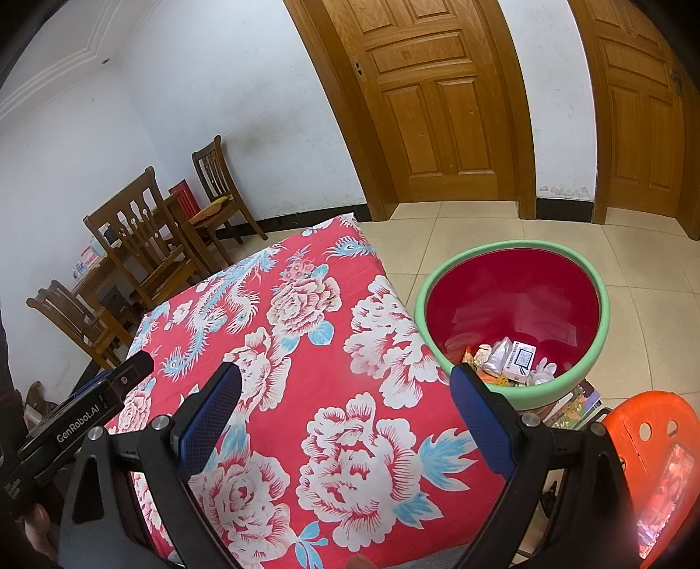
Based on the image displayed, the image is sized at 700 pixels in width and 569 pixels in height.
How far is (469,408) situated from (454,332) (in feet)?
1.17

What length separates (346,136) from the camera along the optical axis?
130.3 centimetres

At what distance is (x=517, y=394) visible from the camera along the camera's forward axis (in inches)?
7.79

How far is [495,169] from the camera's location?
1.26m

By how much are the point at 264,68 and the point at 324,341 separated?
5.472ft

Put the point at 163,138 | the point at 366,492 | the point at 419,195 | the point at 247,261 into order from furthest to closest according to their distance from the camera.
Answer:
the point at 163,138 → the point at 419,195 → the point at 247,261 → the point at 366,492

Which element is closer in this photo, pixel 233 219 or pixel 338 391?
pixel 338 391

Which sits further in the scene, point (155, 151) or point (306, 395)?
point (155, 151)

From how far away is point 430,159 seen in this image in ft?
4.63

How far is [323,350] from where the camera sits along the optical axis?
0.29 metres

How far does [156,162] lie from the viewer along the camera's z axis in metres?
2.06

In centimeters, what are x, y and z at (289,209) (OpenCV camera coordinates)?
(-43.1, -59.4, 190.7)

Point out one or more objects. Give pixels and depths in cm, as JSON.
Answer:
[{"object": "basin", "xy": [512, 302], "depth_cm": 39.1}, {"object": "trash", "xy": [510, 361], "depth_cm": 40.6}, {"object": "floral tabletop", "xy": [306, 350], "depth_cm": 30.1}]

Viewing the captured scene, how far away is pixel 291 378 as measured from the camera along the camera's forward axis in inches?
10.95

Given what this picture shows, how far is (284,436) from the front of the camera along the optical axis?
0.23 m

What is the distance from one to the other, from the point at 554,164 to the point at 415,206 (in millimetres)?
918

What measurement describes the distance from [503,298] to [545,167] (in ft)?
3.51

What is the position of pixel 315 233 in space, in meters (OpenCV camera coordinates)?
(-0.064, -0.113, 0.527)
